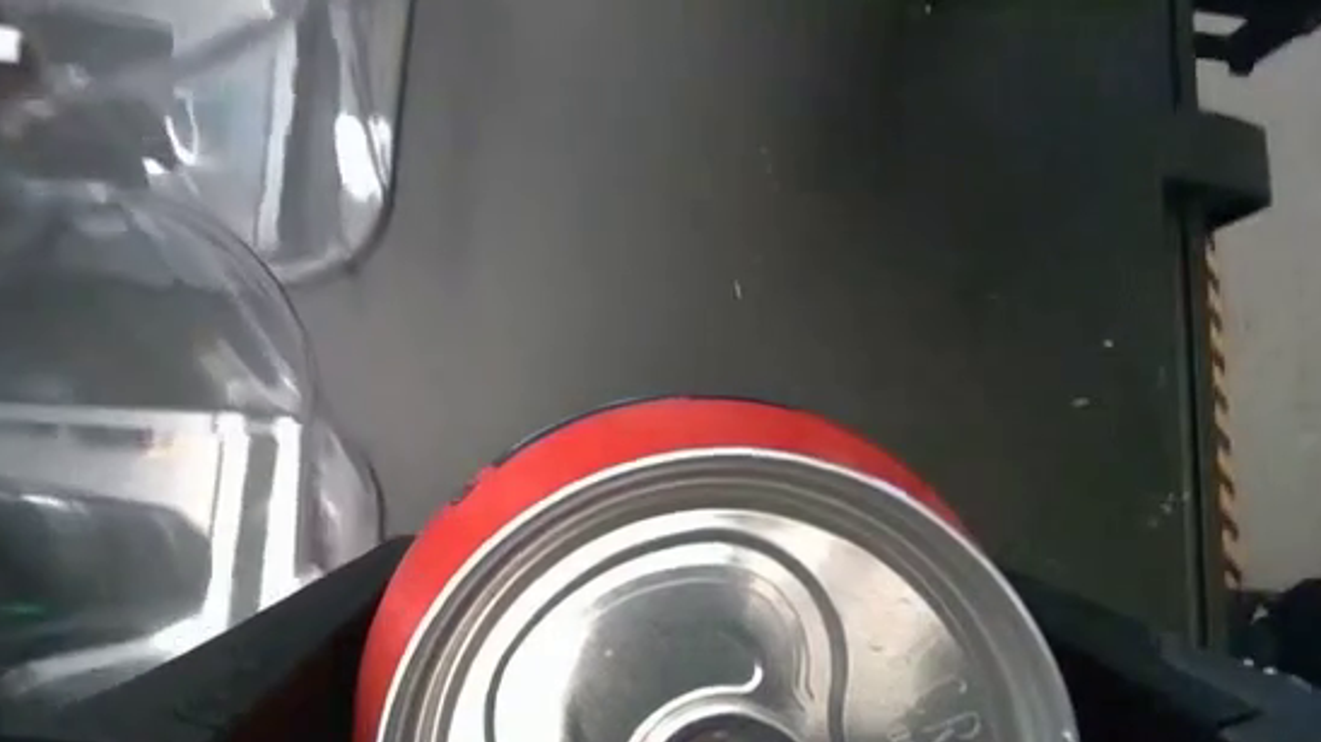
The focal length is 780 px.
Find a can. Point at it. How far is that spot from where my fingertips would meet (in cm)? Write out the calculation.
Where the fingertips would meet: at (677, 578), depth ≈ 11.0 cm
Can: at (707, 661), depth ≈ 6.7 cm
Ahead = object depth - fingertip depth = 6.7 - 11.0 = -4.3 cm
Right of the fingertips ≈ -0.1 cm
Down from the fingertips ≈ 0.0 cm
Distance = √(ahead² + right² + down²) = √((-4.3)² + (-0.1)² + 0.0²) = 4.3 cm
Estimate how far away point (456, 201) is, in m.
0.215
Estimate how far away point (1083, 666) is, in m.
0.071
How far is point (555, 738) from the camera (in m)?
0.067
